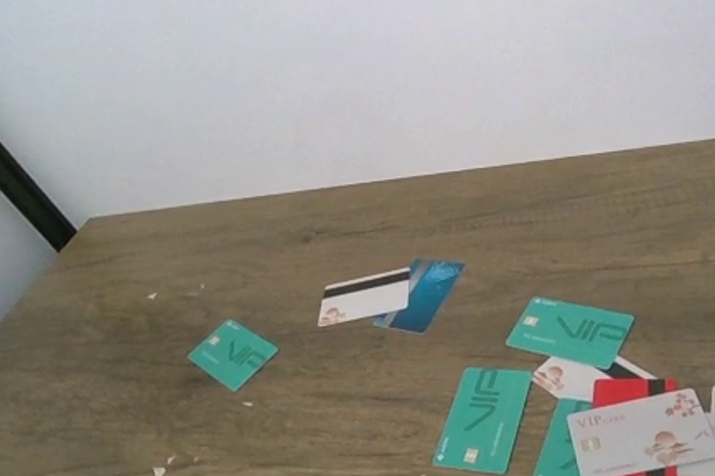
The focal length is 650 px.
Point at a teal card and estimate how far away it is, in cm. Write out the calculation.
Position in the image: (480, 434)
Endpoints: (451, 410), (518, 428)
Apparent size = √((518 − 451)² + (428 − 410)²) = 69 px
Actual size ≈ 5.2 cm
Distance = focal length × actual size / apparent size = 650 × 5.2 / 69 = 49.0 cm
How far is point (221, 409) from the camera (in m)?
0.545
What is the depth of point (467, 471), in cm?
43.6
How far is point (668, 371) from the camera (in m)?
0.446
